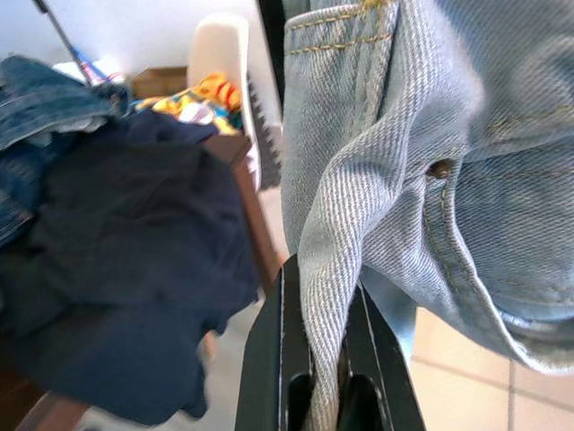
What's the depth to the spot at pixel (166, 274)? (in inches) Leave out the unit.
14.1
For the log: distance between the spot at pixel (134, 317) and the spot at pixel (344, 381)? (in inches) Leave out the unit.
12.5
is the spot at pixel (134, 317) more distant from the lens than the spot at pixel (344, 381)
yes
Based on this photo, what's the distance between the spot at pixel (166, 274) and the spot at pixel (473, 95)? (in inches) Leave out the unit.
13.0
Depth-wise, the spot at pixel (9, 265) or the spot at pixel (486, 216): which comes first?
spot at pixel (486, 216)
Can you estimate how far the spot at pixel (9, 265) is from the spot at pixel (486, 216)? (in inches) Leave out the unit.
16.7
